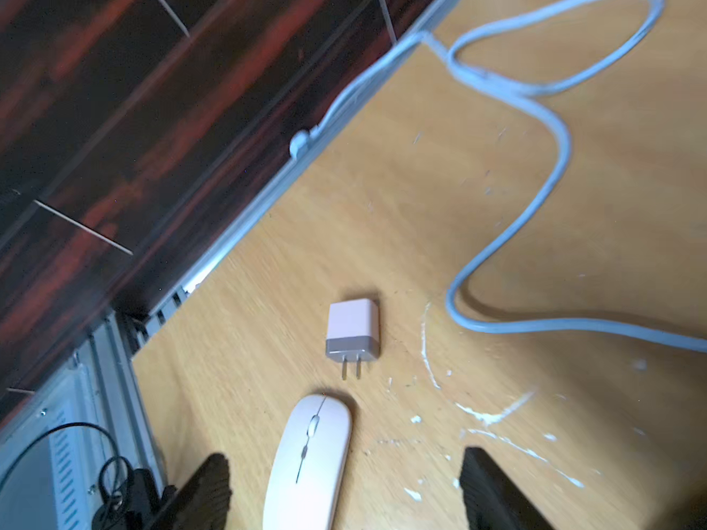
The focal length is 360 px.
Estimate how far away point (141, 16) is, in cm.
34.1
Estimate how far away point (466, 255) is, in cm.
30.5
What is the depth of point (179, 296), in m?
0.47
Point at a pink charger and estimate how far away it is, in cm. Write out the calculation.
Position in the image: (353, 320)
Opposite edges: (326, 339), (379, 339)
Size in pixels = 379 − 326 = 53 px
Actual size ≈ 4.4 cm
Distance from the camera = focal length × actual size / size in pixels = 360 × 4.4 / 53 = 29.9 cm
